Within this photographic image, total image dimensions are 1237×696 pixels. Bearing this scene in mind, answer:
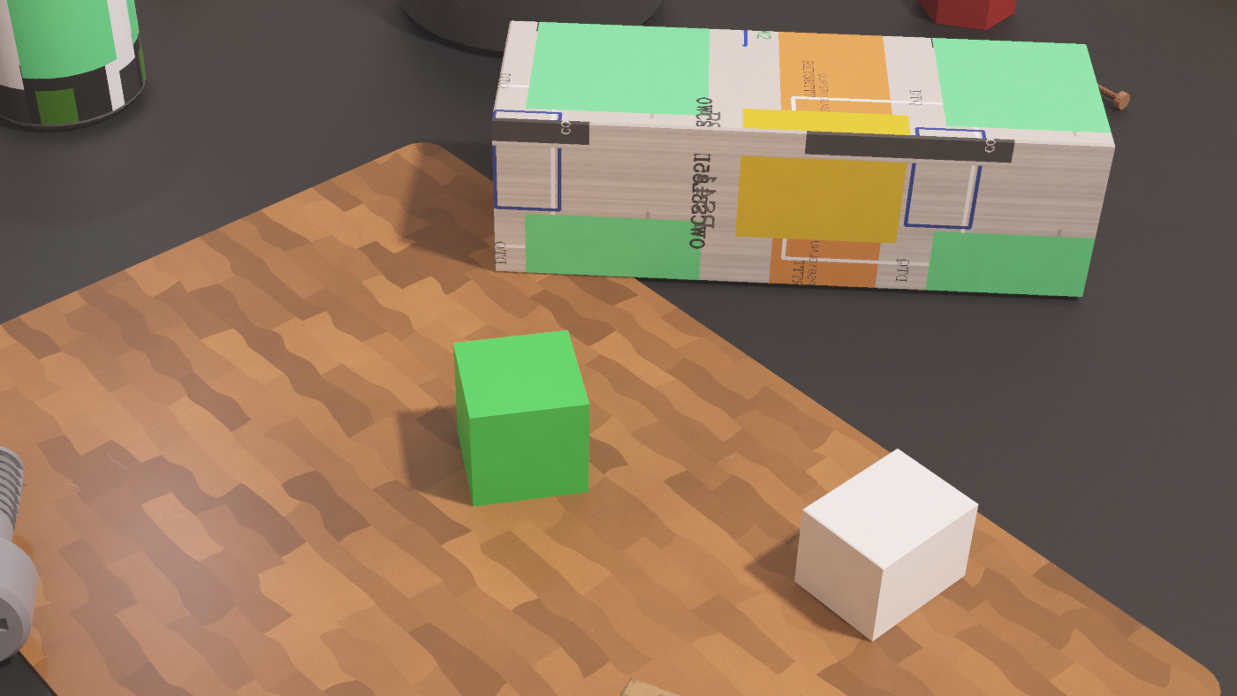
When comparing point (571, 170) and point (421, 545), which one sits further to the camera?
point (571, 170)

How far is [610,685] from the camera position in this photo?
0.541 metres

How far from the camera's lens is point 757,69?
26.77 inches

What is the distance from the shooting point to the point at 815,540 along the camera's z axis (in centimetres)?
55.6

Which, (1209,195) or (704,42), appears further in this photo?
(1209,195)

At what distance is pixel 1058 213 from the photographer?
0.664m

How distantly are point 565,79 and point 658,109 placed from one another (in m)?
0.038

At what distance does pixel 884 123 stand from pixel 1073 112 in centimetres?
6.8

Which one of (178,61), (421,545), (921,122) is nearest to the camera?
(421,545)

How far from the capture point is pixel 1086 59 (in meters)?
0.690

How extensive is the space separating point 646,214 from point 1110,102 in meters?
0.239

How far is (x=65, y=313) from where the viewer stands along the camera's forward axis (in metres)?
0.669

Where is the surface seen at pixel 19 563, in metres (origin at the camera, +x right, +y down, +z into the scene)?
(-0.169, 0.061, 0.534)

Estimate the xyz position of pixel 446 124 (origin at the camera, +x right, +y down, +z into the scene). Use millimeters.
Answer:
(-70, -92, 773)

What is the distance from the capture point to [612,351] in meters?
0.658

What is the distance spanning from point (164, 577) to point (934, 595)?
0.761 feet

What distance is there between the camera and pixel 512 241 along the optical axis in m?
0.683
